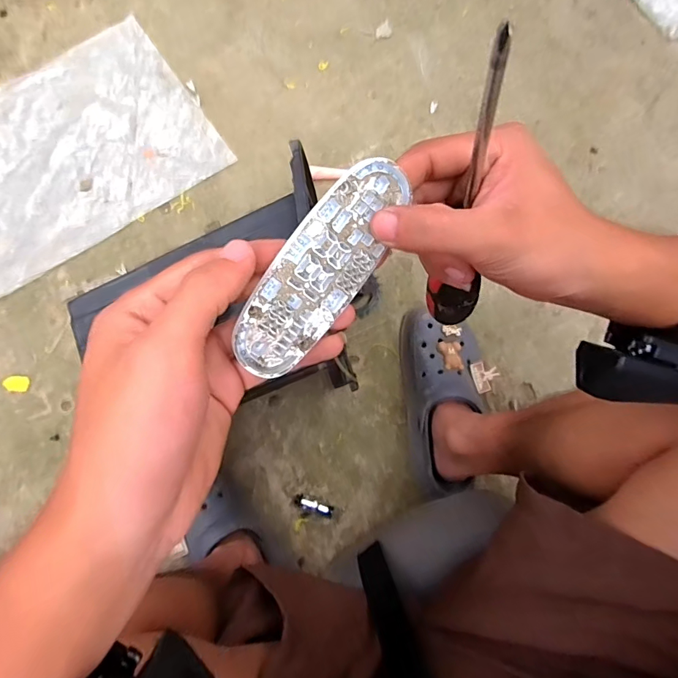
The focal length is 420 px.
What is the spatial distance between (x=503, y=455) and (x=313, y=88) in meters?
0.654

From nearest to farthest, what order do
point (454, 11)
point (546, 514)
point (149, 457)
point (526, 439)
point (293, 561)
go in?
point (149, 457) < point (546, 514) < point (526, 439) < point (293, 561) < point (454, 11)

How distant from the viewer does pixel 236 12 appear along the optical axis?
2.383ft

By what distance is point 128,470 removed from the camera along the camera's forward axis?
0.143m

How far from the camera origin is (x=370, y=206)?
0.626 feet

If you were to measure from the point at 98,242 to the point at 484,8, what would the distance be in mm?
839

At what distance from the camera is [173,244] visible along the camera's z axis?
67.0 cm

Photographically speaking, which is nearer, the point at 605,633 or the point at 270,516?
the point at 605,633

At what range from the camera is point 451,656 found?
1.260ft

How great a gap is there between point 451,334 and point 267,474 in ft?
1.095

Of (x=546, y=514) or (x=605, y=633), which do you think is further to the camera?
(x=546, y=514)

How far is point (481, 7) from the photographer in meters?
0.770

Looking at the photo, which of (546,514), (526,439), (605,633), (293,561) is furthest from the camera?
(293,561)

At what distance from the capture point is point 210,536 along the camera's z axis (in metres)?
0.546

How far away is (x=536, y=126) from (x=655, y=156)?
213 millimetres

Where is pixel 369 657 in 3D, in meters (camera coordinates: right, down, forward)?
(0.023, 0.263, 0.396)

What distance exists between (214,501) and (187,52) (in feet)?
2.477

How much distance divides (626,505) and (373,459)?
14.23 inches

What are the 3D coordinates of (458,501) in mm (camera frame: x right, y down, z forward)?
(154, 208, 601)

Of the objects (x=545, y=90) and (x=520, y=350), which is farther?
(x=545, y=90)

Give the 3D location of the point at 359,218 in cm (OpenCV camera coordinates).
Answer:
(0.9, -5.6, 19.1)

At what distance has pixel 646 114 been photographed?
0.769 meters

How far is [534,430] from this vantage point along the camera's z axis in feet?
1.421
